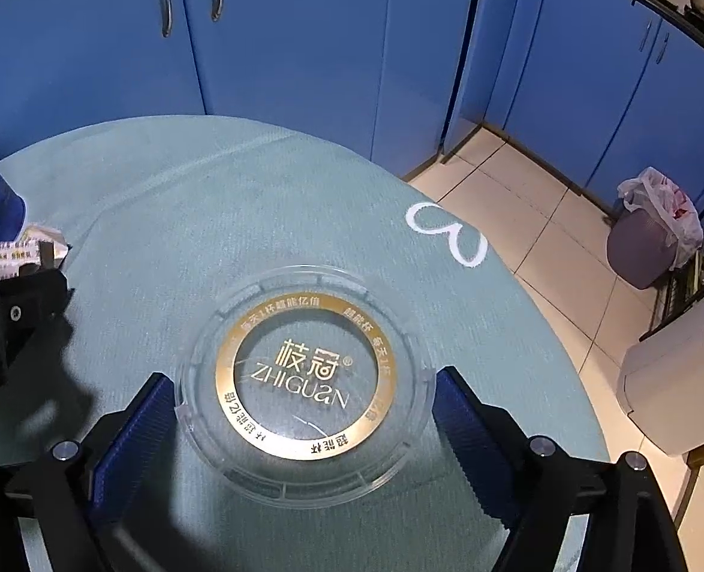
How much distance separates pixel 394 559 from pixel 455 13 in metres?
0.94

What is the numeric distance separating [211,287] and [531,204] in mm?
1172

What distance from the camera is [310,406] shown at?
112mm

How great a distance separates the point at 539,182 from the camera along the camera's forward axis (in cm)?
114.9

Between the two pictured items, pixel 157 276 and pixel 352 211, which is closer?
pixel 157 276

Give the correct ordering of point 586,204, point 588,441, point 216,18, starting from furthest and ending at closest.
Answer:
point 586,204 → point 216,18 → point 588,441

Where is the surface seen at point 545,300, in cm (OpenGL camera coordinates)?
(51.9, -4.2, -88.7)

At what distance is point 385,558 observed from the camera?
0.294 feet

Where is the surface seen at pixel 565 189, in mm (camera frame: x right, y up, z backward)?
(786, 335, -1149)

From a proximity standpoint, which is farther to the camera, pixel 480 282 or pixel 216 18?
pixel 216 18

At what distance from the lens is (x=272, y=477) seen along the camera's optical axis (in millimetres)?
100

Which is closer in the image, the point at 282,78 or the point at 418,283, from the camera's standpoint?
the point at 418,283

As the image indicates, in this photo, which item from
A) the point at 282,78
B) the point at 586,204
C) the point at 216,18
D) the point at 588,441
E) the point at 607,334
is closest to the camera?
the point at 588,441

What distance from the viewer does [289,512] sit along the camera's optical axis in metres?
0.10

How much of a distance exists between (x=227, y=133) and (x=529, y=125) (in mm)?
1273

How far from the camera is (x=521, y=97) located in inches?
42.58

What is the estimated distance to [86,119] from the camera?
28.5cm

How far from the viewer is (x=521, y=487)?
68 mm

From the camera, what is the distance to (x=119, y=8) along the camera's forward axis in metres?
0.23

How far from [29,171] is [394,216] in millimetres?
248

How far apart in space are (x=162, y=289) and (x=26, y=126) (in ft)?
0.99

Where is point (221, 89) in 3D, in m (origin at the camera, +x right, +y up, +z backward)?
(-0.160, 0.252, -0.400)

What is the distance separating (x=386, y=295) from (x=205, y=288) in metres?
0.07
